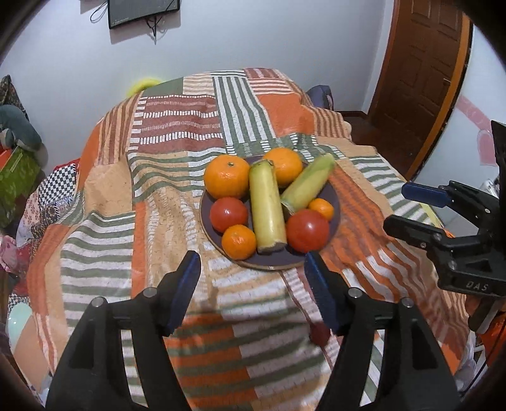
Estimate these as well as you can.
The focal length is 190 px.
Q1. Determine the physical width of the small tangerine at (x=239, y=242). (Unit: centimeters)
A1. 3.7

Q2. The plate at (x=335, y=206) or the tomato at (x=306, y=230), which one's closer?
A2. tomato

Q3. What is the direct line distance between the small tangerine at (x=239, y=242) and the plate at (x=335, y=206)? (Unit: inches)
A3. 5.6

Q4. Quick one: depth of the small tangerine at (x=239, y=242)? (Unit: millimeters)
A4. 197

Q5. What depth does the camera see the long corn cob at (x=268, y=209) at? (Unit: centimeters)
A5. 21.4

